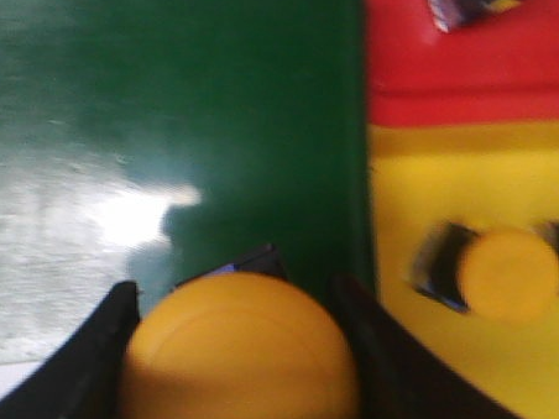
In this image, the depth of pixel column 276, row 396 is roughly 3.6 in.
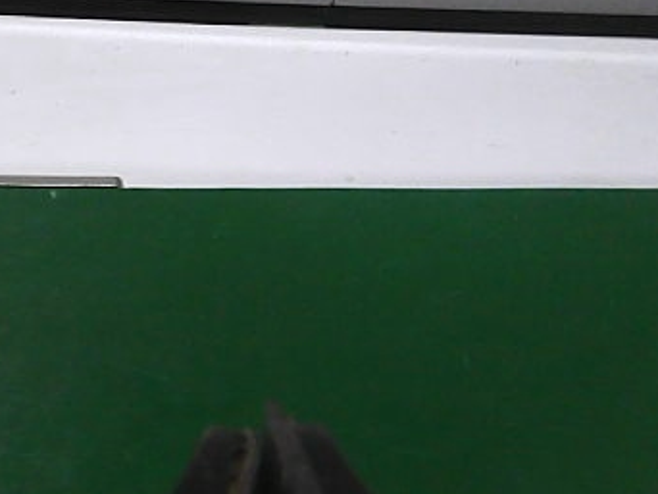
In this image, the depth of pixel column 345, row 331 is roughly 12.9 in.
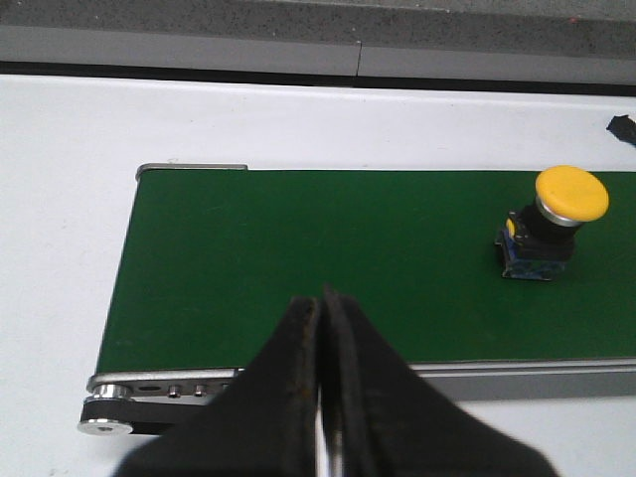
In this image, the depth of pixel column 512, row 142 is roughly 19.6 in.
